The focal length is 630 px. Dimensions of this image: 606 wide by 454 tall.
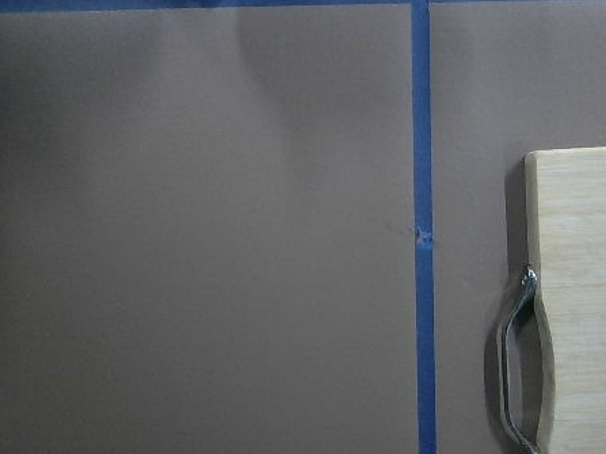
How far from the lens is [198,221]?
35.0 centimetres

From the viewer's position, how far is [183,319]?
1.154ft

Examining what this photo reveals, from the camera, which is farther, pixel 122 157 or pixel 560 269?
pixel 122 157

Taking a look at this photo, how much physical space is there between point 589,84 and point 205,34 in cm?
21.2

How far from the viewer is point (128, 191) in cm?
35.1

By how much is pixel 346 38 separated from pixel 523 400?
22.2 cm

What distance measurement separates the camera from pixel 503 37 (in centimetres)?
33.8

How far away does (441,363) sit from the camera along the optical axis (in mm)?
346

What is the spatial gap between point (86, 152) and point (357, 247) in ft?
0.516

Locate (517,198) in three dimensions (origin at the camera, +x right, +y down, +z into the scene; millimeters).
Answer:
(118, -16, 341)

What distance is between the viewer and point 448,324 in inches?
13.59

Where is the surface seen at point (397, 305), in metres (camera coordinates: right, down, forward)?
(0.052, 0.043, 0.346)

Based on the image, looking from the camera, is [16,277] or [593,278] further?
[16,277]

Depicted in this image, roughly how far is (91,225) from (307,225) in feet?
0.387

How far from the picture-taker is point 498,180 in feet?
1.119

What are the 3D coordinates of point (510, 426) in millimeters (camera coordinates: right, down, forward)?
(114, 109, 342)

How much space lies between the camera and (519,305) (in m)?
0.336

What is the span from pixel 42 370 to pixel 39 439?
3.8 cm

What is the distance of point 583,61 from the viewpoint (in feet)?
1.104

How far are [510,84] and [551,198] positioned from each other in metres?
0.066

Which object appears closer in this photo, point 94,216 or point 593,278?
point 593,278
